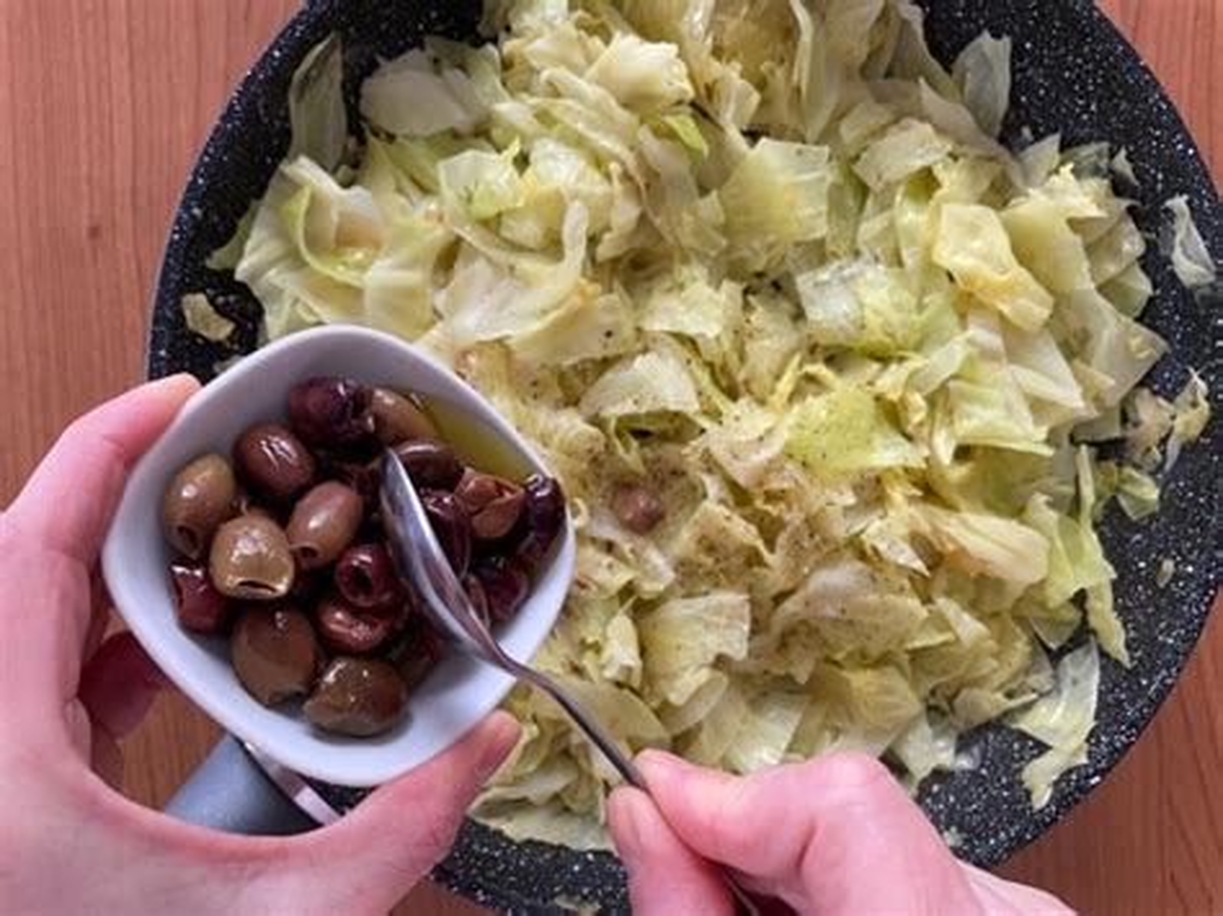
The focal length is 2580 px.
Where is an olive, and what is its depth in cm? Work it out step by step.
Pixel: (199, 504)
Edges: (181, 553), (218, 455)
Span in pixels = sqrt((218 - 181)^2 + (553 - 455)^2) = 105 px
Actual span ≈ 2.2 cm
Distance = focal length * actual span / span in pixels = 2580 * 2.2 / 105 = 54.1 cm
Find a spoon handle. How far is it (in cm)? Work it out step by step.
Pixel: (579, 718)
Edges: (499, 654), (643, 783)
Span in pixels = sqrt((643 - 499)^2 + (783 - 654)^2) = 193 px
Actual span ≈ 4.3 cm
Distance = focal length * actual span / span in pixels = 2580 * 4.3 / 193 = 57.5 cm
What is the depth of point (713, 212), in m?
0.630
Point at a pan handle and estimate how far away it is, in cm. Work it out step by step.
Pixel: (236, 796)
Edges: (187, 780), (316, 824)
Span in pixels = sqrt((316 - 187)^2 + (824 - 780)^2) = 136 px
Actual span ≈ 3.0 cm
Distance = focal length * actual span / span in pixels = 2580 * 3.0 / 136 = 56.9 cm
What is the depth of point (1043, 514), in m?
0.650
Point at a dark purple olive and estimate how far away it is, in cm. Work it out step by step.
Pixel: (357, 697)
Edges: (303, 708), (406, 687)
Span in pixels = sqrt((406 - 303)^2 + (708 - 687)^2) = 105 px
Actual span ≈ 2.2 cm
Distance = focal length * actual span / span in pixels = 2580 * 2.2 / 105 = 54.1 cm
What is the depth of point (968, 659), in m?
0.650
